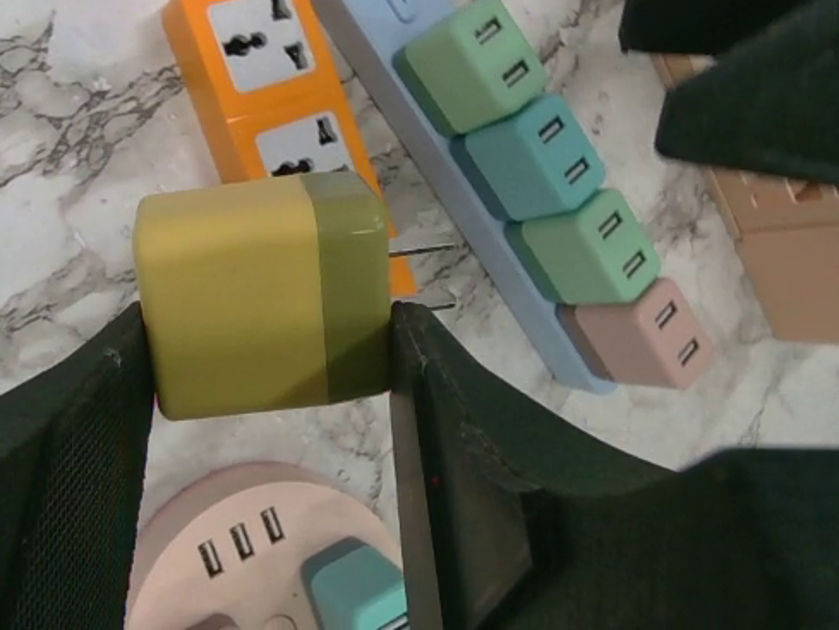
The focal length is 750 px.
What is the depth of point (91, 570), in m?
0.092
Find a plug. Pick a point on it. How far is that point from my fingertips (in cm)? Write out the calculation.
Where the fingertips would meet: at (276, 319), depth ≈ 14.9 cm
Plug: at (531, 162), depth ≈ 26.6 cm
Forward = object depth − fingertip depth = 26.6 − 14.9 = 11.7 cm
Right of the fingertips ≈ 8.5 cm
Down from the fingertips ≈ -4.2 cm
Total distance = √(forward² + right² + down²) = √(11.7² + 8.5² + (-4.2)²) = 15.1 cm
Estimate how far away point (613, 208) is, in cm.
27.4
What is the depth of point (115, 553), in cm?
10.4
